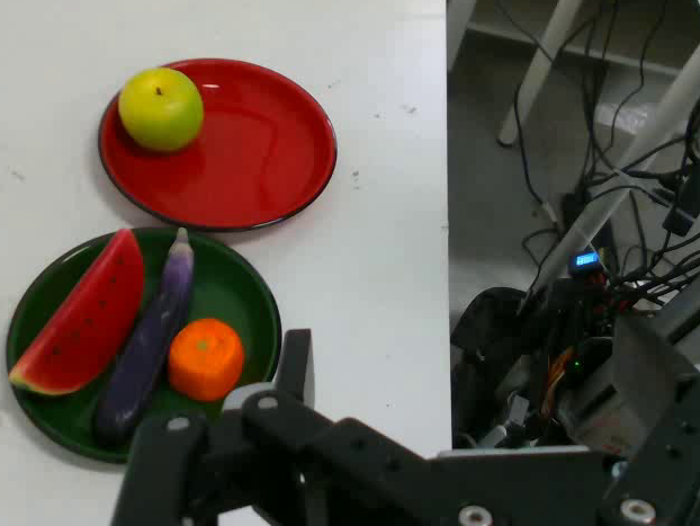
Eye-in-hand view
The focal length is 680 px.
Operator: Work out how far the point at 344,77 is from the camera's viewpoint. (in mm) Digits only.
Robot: 859
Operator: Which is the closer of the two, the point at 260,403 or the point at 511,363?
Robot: point at 260,403
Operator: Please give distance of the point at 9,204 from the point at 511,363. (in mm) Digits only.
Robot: 798
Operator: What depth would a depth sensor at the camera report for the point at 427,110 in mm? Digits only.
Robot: 851
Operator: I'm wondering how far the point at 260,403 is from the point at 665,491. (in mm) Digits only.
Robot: 74
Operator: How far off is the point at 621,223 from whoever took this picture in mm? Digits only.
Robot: 1610
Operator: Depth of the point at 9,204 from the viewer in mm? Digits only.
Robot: 666
